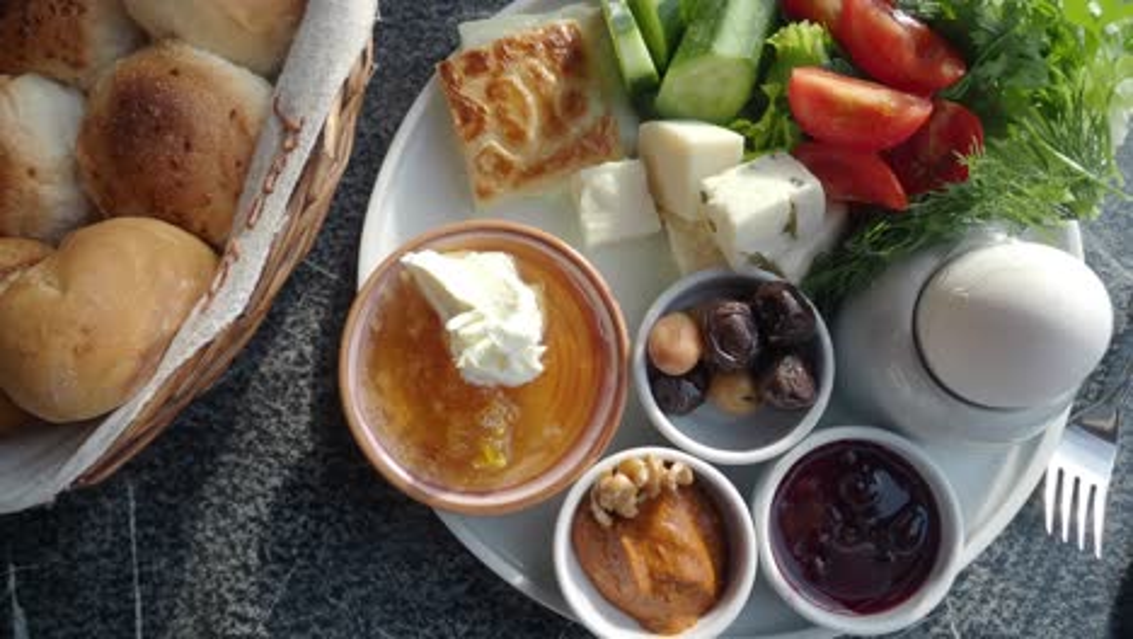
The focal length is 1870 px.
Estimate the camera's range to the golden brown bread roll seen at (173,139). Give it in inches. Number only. 23
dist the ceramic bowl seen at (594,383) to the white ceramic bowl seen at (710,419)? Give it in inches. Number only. 2
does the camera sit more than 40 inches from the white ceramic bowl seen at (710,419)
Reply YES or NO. NO
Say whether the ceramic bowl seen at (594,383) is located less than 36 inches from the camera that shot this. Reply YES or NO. YES
